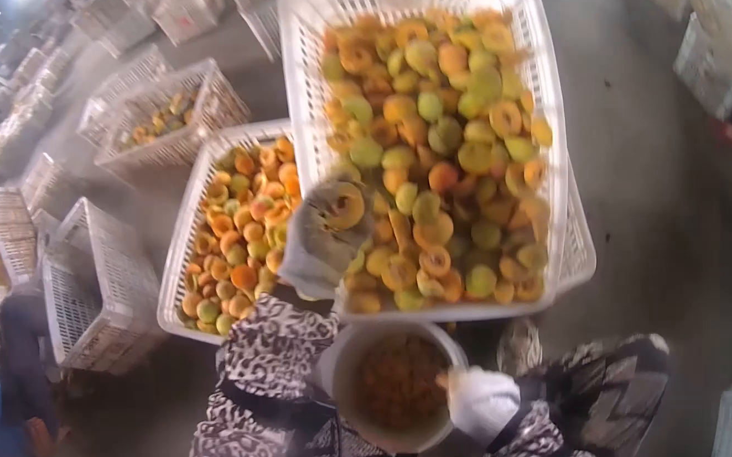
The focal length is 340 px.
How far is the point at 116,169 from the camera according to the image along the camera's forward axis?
3.200 ft

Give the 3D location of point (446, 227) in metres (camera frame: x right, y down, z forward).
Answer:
(0.112, -0.001, 0.465)

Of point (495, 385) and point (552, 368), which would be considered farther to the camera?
point (552, 368)

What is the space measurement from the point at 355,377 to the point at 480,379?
1.405 ft

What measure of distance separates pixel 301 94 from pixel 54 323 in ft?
3.600

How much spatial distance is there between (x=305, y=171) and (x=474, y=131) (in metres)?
0.245

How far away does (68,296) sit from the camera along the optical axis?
0.862 meters

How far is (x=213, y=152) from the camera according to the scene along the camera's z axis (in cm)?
81.4

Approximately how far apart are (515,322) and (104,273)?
3.565 ft

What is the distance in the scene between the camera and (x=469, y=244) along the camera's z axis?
0.492 meters

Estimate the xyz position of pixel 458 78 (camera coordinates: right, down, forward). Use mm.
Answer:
(145, -225, 467)

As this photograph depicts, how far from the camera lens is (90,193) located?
1.361 metres

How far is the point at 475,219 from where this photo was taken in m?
0.489

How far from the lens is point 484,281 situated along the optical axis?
0.457 meters

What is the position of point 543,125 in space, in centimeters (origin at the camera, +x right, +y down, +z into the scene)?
(26.6, -14.9, 43.7)

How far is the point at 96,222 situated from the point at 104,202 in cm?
79.7

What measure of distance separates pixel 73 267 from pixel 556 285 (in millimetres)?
1539

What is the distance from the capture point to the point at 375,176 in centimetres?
51.3

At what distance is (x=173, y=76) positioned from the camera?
1174 millimetres
